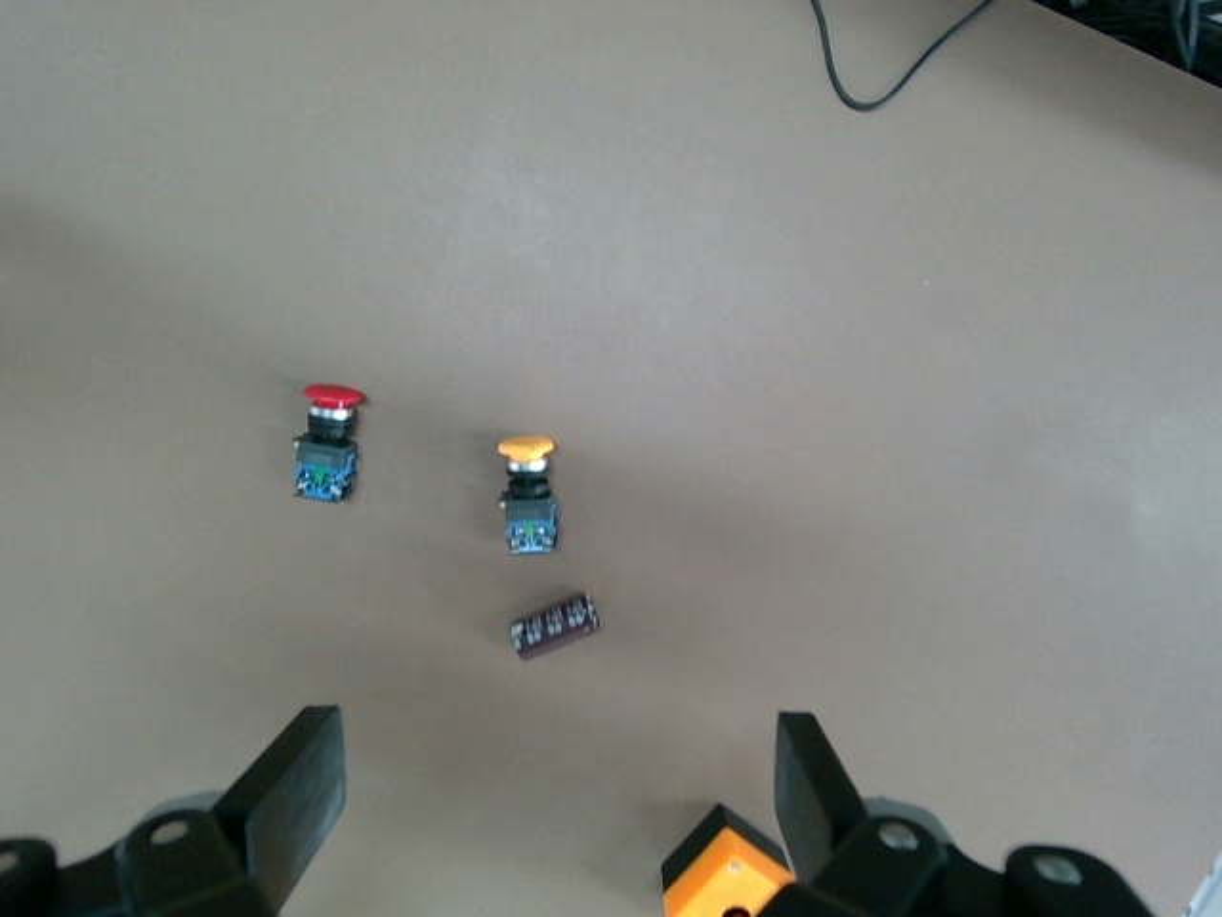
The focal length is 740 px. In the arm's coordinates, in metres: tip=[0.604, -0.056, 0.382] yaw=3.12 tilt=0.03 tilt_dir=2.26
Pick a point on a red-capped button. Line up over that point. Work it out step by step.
Red-capped button: at (325, 396)
Where the gripper would land: (585, 470)
Error right in the image: about -0.176 m
Error up in the image: about 0.058 m
Image right, in the arm's axes = (cos(yaw), sin(yaw)) = (cos(3.12), sin(3.12)) = (-1.000, 0.022)
Image up, in the arm's axes = (-sin(yaw), cos(yaw)) = (-0.022, -1.000)
Move = error right * image right + error up * image up = -0.176 * (-1.000, 0.022) + 0.058 * (-0.022, -1.000) = (0.175, -0.062) m
Goal = tip + move = (0.604, -0.056) + (0.175, -0.062) = (0.779, -0.118) m
Length of the move = sqrt(0.175^2 + (-0.062)^2) = 0.186 m
Lined up before the move (within 0.02 m)? 0.186 >= 0.02, so no
